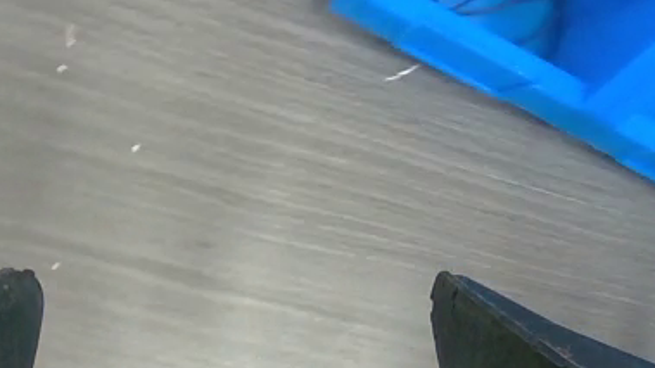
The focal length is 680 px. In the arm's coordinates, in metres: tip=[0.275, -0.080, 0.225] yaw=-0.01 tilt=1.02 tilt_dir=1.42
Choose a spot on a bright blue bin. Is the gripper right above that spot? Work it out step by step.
Bright blue bin: at (616, 73)
Where the gripper would land: (146, 294)
Offset right in the picture ≈ 0.222 m
Offset up in the picture ≈ 0.109 m
Picture right, in the arm's axes = (cos(yaw), sin(yaw)) = (cos(-0.01), sin(-0.01)) = (1.000, -0.010)
Picture up, in the arm's axes = (-sin(yaw), cos(yaw)) = (0.010, 1.000)
Move = offset right * picture right + offset up * picture up = 0.222 * (1.000, -0.010) + 0.109 * (0.010, 1.000) = (0.223, 0.107) m
New position = tip + move = (0.275, -0.080) + (0.223, 0.107) = (0.498, 0.027) m
Length of the move = sqrt(0.223^2 + 0.107^2) = 0.247 m
Lined up (within 0.02 m)? 0.247 >= 0.02, so no
